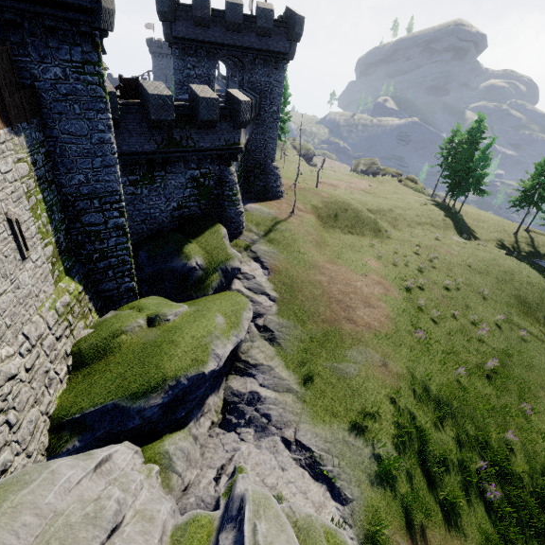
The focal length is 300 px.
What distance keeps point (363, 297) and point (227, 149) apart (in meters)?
14.0

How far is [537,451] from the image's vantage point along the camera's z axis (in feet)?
54.1

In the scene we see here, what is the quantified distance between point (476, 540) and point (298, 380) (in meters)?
8.58

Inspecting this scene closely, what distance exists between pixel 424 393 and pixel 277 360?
7.47m

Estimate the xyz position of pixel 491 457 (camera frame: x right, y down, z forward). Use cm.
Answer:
(1051, 886, 1490)

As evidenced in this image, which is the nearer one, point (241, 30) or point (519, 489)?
point (519, 489)

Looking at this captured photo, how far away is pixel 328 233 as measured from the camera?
30.3m

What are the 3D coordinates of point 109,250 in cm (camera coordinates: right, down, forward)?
(-786, -109, 1445)

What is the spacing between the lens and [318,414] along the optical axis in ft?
42.9

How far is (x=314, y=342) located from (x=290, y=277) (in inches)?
224

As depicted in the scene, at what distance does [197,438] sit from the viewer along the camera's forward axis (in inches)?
496

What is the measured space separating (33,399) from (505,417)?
22.3m

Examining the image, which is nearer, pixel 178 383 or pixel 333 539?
pixel 333 539

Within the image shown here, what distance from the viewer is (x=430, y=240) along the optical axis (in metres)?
33.2

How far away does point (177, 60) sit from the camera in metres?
25.2

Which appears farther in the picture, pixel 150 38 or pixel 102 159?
pixel 150 38

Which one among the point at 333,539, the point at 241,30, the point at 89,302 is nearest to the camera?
the point at 333,539

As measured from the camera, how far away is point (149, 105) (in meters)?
16.1

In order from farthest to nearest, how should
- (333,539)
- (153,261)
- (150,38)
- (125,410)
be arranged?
1. (150,38)
2. (153,261)
3. (125,410)
4. (333,539)

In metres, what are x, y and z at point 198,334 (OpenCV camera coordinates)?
(-3.26, 2.69, 13.27)

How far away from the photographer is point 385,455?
37.7 feet

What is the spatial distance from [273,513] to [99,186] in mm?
13113

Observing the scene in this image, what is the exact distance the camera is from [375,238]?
31366 millimetres
